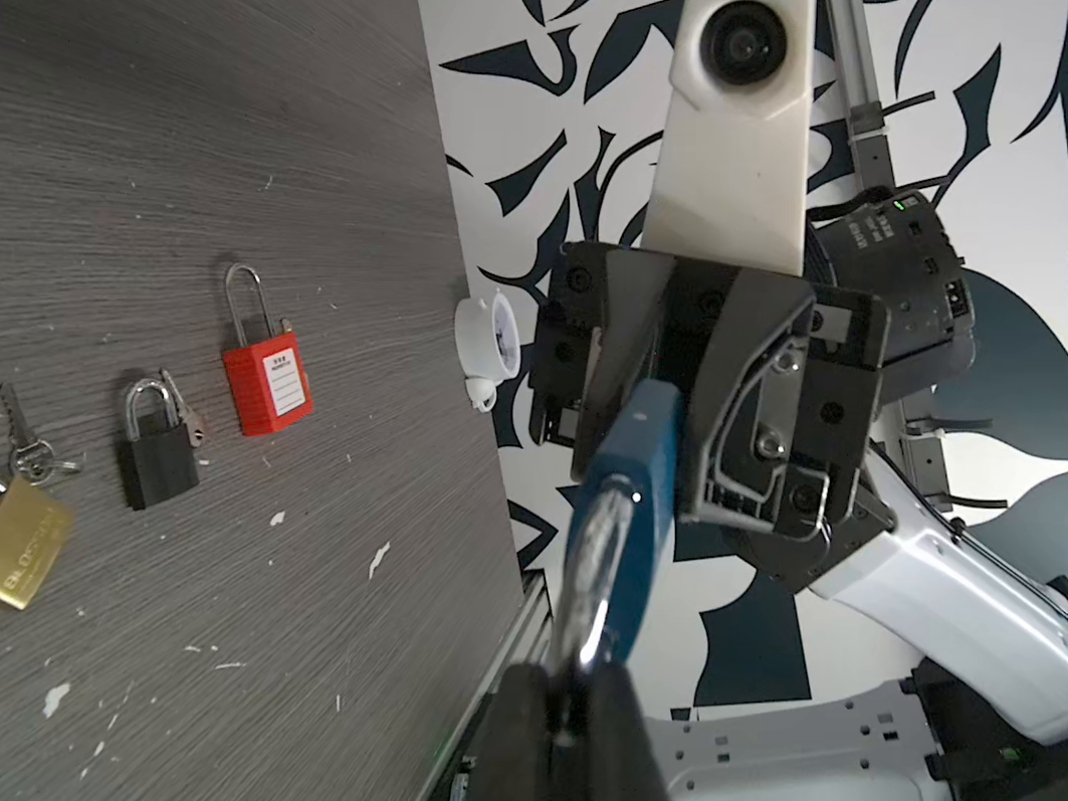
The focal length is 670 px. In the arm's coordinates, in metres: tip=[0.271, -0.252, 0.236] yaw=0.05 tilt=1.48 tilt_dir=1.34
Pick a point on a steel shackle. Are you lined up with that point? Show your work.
Steel shackle: at (590, 581)
Going straight down, the gripper lands: left of the image
Gap right in the image ≈ -0.012 m (as if seen from straight overhead; perspective puts the point's pixel right of the landing spot)
Gap up in the image ≈ 0.011 m
Image right, in the arm's axes = (cos(yaw), sin(yaw)) = (cos(0.05), sin(0.05)) = (0.999, 0.050)
Image up, in the arm's axes = (-sin(yaw), cos(yaw)) = (-0.050, 0.999)
Move = gap right × image right + gap up × image up = -0.012 × (0.999, 0.050) + 0.011 × (-0.050, 0.999) = (-0.013, 0.010) m
Goal = tip + move = (0.271, -0.252) + (-0.013, 0.010) = (0.258, -0.242) m
Distance to move = √((-0.013)² + 0.010²) = 0.016 m
Lined up (within 0.02 m)? 0.016 < 0.02, so yes
